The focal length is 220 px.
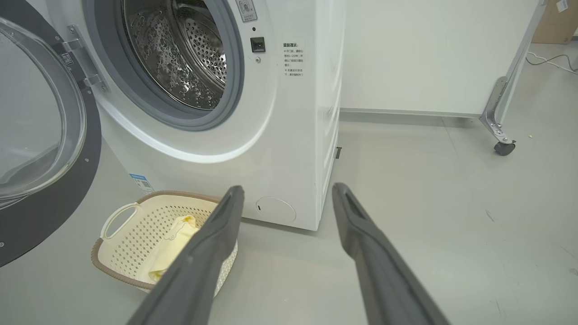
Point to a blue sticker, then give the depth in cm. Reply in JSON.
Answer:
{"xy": [140, 180], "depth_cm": 68.9}

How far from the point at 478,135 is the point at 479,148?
101 millimetres

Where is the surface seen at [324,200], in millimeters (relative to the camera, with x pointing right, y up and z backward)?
(101, -107, -640)

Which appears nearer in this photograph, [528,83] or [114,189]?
[114,189]

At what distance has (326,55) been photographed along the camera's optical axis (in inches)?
15.47

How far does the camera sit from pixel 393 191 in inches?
28.35

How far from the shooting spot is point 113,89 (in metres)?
0.499

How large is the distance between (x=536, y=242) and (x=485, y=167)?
11.90 inches

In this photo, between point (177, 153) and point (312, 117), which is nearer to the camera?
point (312, 117)

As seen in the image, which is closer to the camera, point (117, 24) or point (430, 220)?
point (117, 24)

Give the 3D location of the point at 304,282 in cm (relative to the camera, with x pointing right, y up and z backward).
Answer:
(3.4, -28.0, -52.3)

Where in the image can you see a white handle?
(115, 218)

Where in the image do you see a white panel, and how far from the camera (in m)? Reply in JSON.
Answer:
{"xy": [429, 54], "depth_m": 0.826}

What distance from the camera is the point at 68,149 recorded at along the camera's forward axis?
455 mm

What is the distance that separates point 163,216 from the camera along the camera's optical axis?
24.39 inches

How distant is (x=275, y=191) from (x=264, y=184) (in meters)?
0.030

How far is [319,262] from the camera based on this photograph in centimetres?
55.8

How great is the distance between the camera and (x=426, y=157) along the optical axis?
83.7 centimetres

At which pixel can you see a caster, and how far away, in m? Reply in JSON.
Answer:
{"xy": [501, 145], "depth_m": 0.798}

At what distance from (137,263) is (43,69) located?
47.5cm

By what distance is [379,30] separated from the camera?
0.818 meters
